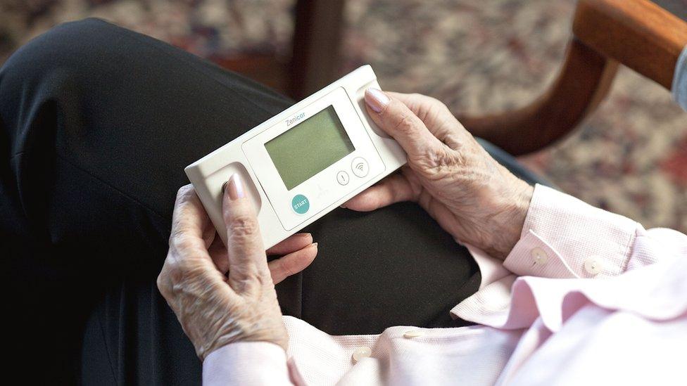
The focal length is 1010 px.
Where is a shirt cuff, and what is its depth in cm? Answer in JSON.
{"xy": [571, 238], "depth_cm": 75.5}
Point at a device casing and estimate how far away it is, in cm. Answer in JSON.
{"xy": [237, 162], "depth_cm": 68.9}
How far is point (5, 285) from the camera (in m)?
0.76
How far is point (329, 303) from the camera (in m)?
0.73
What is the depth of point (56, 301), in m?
0.78
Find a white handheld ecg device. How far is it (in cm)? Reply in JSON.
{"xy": [301, 160], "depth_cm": 71.6}
